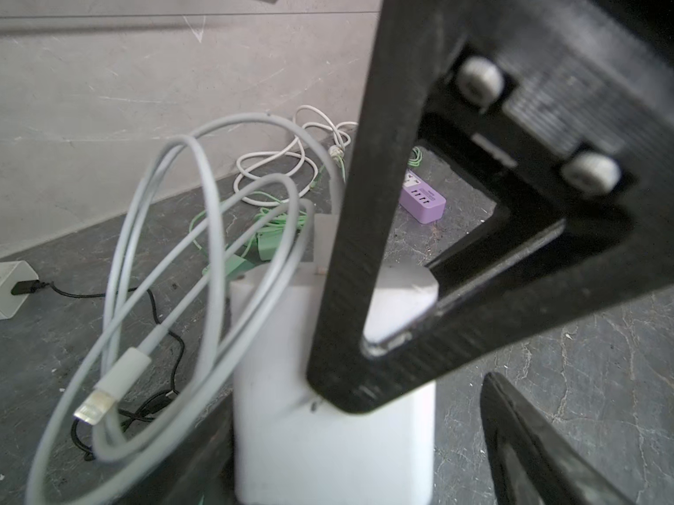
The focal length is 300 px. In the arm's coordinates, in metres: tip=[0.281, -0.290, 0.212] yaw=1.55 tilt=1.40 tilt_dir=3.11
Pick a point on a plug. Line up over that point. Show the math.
Plug: pixel (331, 444)
Where the gripper would land: (371, 398)
Gap right in the picture ~ -0.011 m
Gap up in the picture ~ -0.019 m
Picture right, in the arm's axes = (cos(yaw), sin(yaw)) = (cos(1.55), sin(1.55)) = (0.021, 1.000)
Picture up, in the arm's axes = (-sin(yaw), cos(yaw)) = (-1.000, 0.021)
Move = gap right * picture right + gap up * picture up = -0.011 * (0.021, 1.000) + (-0.019) * (-1.000, 0.021) = (0.019, -0.011) m
Target = tip + move = (0.281, -0.290) + (0.019, -0.011) = (0.300, -0.301) m
Distance to move = sqrt(0.019**2 + (-0.011)**2) = 0.022 m
Already lined up (within 0.02 m)? 0.022 >= 0.02, so no
